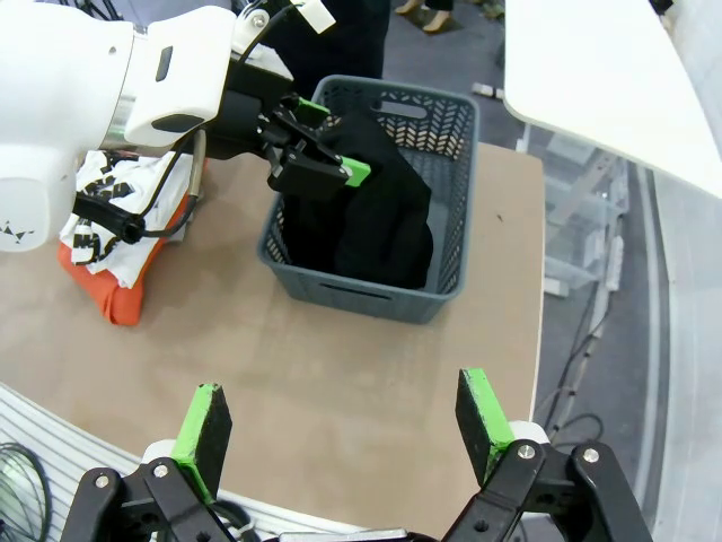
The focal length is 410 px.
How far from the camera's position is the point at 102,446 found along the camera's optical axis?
0.46m

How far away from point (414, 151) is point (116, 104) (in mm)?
505

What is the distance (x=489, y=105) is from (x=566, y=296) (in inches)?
40.17

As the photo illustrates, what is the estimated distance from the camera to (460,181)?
52.9cm

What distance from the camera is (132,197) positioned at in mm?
482

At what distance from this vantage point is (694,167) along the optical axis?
2.183 ft

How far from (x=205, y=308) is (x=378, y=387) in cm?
25.4

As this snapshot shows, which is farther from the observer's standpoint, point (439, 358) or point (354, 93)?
point (354, 93)

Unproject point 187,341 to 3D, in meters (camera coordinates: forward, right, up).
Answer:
(0.517, -0.232, -0.080)

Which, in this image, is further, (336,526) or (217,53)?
(336,526)

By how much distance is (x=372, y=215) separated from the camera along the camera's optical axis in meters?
0.42

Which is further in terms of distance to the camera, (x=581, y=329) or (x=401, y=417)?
(x=581, y=329)

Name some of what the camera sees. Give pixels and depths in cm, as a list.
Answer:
- black garment (386,226): 42.7 cm
- white side table (632,79): 76.5 cm
- grey basket (367,296): 46.1 cm

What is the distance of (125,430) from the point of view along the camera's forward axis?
18.42 inches

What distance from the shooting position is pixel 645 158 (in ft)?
2.18

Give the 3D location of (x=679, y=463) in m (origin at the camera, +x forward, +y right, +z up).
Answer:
(1.066, 1.168, -0.663)

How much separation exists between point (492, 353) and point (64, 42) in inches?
21.16

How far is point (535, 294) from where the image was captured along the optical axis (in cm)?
54.2
